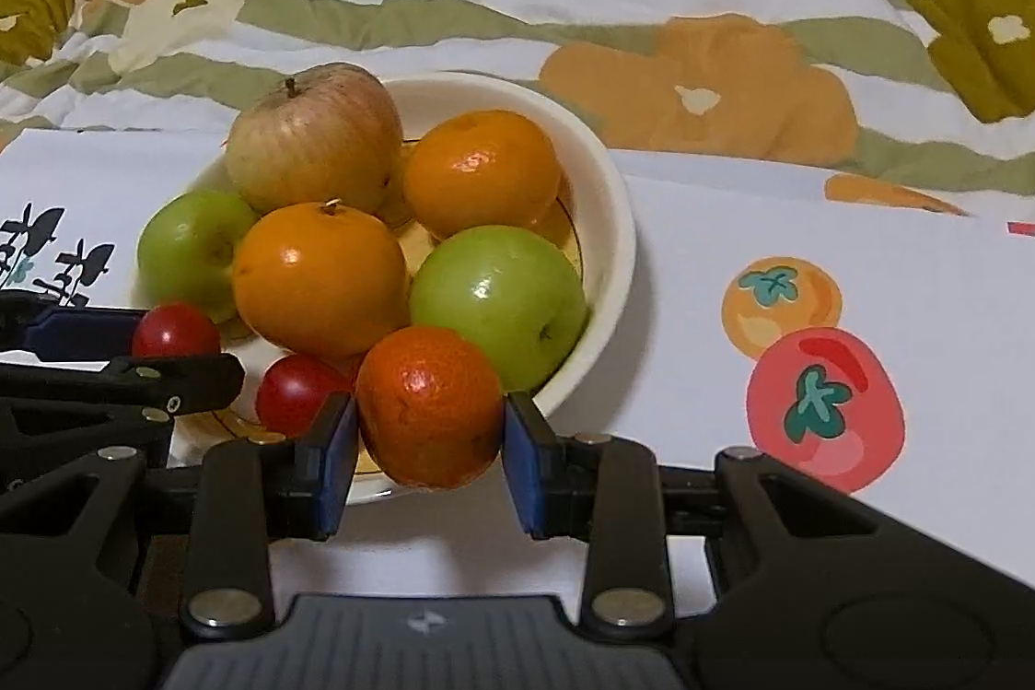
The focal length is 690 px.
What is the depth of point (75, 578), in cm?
5.6
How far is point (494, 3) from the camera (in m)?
0.728
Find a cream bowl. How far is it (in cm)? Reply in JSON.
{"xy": [615, 232], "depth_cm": 22.9}
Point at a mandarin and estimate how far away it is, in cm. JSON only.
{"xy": [428, 405], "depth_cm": 12.8}
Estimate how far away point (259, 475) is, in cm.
8.6
